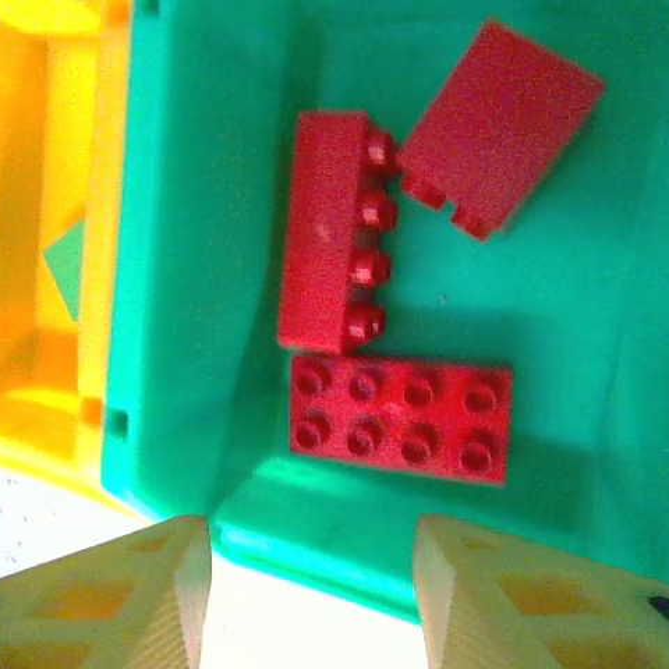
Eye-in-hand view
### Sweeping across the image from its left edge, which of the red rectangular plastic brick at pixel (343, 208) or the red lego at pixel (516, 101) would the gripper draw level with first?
the red rectangular plastic brick

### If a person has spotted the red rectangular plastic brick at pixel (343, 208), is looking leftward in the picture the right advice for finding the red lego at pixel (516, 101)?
no

